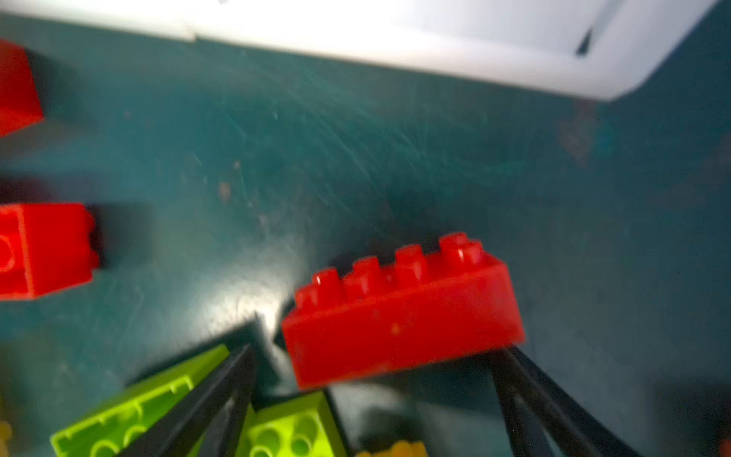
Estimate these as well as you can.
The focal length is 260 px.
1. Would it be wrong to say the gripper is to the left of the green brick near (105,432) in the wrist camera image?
yes
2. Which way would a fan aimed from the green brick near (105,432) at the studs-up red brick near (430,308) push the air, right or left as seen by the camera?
right
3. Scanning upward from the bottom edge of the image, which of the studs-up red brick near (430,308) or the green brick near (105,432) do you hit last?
the studs-up red brick
